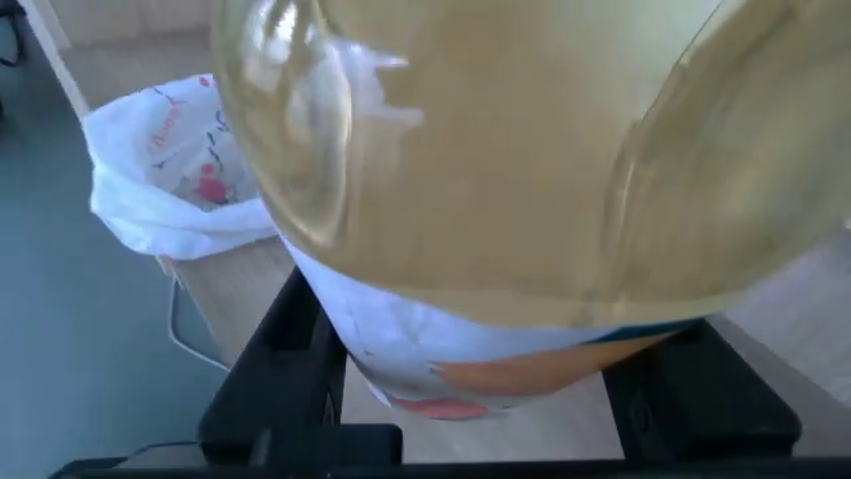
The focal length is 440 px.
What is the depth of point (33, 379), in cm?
105.2
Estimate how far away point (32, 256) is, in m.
1.28
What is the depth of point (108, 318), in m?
1.19
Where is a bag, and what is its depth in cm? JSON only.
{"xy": [196, 166], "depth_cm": 53.5}
